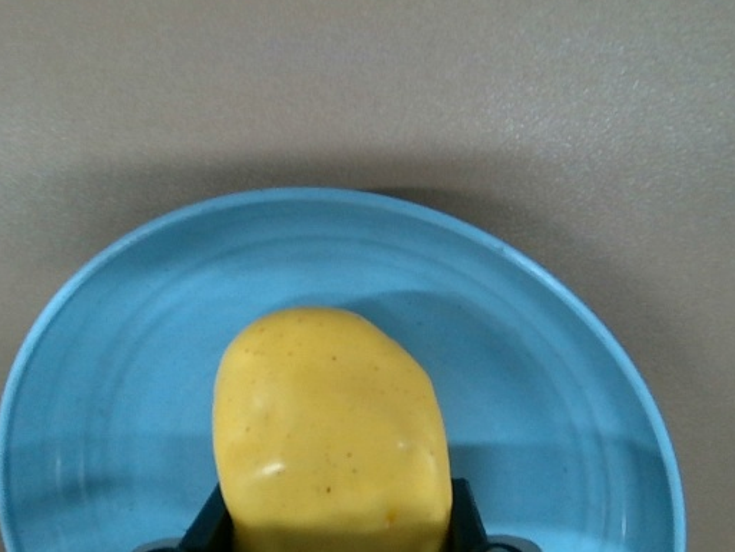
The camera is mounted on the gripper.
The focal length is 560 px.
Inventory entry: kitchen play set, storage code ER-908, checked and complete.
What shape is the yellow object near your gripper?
A rounded, lumpy oval

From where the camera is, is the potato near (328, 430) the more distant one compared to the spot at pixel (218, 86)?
no

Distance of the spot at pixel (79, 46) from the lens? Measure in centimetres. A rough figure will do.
approx. 16 centimetres

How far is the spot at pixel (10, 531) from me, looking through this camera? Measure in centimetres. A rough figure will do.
approx. 17 centimetres

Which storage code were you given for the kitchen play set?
The storage code for the kitchen play set is ER-908.

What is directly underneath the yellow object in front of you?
A blue plate is underneath the yellow object.

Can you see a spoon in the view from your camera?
No, there is no spoon in view.

